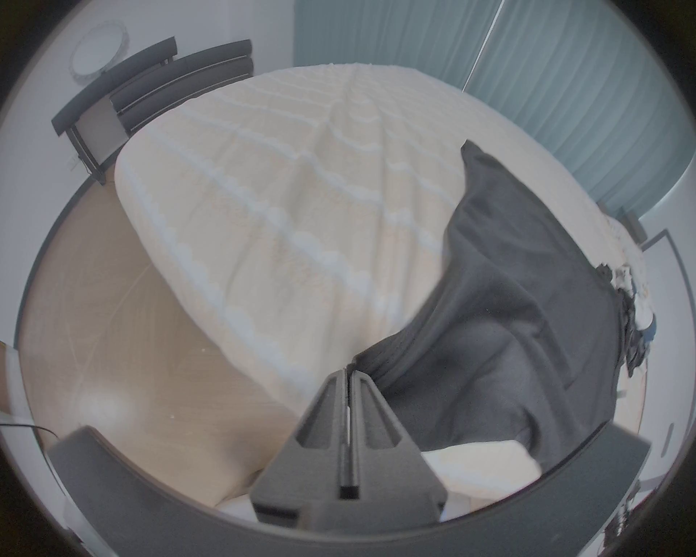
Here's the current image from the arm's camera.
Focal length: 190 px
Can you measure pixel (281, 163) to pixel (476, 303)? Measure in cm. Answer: 22.8 cm
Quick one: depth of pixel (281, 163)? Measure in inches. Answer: 6.8 in
